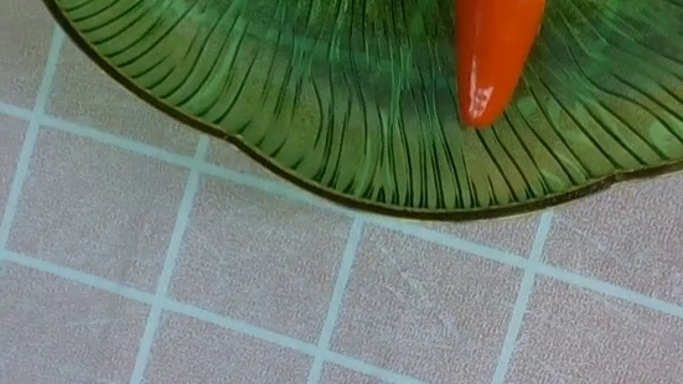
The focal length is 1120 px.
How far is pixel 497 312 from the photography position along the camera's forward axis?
0.299 m

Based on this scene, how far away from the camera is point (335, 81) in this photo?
0.297m

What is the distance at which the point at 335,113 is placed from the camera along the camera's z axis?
290 millimetres

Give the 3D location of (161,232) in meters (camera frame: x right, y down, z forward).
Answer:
(-0.050, 0.011, 0.314)

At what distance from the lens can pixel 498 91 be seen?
0.283 metres

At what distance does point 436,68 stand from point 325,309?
72 millimetres

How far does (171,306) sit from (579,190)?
12.0 cm

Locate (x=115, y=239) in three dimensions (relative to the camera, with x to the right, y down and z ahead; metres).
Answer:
(-0.064, 0.013, 0.316)

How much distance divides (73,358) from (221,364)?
4.3 cm

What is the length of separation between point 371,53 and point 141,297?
0.307 ft

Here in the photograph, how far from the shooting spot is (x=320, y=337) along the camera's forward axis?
1.008 ft

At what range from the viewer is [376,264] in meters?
0.303

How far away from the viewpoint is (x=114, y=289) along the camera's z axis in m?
0.316

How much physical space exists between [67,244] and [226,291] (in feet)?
0.157

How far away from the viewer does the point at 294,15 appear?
30.5cm

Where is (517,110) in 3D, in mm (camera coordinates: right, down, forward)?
(45, -21, 289)

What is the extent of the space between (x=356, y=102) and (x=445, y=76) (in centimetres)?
2.5

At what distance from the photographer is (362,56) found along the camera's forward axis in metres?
0.302
